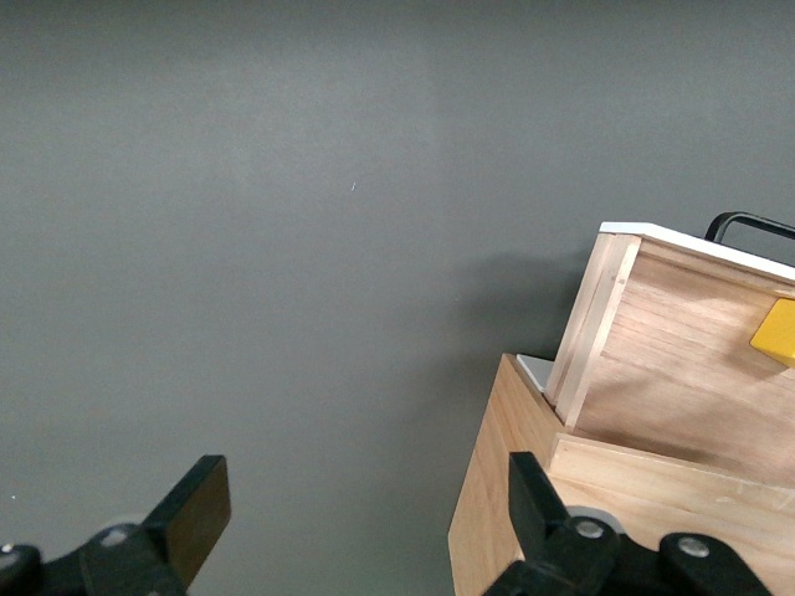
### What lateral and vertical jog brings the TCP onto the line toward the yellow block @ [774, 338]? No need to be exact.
right: 0.33 m, up: 0.01 m

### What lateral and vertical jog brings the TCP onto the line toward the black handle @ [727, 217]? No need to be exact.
right: 0.27 m, up: 0.11 m

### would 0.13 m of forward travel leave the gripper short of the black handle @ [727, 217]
yep

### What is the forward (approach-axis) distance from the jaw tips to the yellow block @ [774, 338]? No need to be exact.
about 0.24 m

